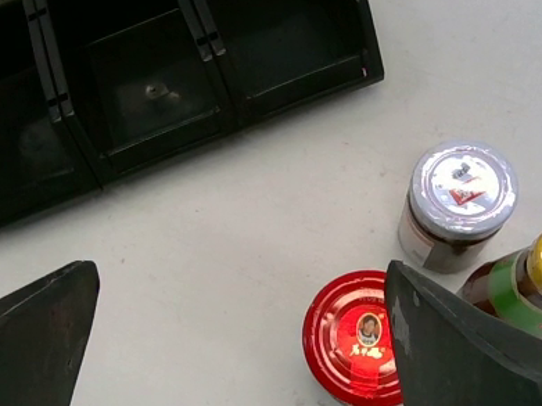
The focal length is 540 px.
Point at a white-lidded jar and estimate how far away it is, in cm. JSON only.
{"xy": [460, 200], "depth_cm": 31.5}
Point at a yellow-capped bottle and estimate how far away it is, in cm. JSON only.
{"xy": [537, 288], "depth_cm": 21.6}
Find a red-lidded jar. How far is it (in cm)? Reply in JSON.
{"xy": [347, 331], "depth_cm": 26.1}
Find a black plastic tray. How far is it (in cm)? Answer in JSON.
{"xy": [153, 50], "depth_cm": 50.3}
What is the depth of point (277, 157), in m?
0.449
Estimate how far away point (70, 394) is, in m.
0.132
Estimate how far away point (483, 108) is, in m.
0.436
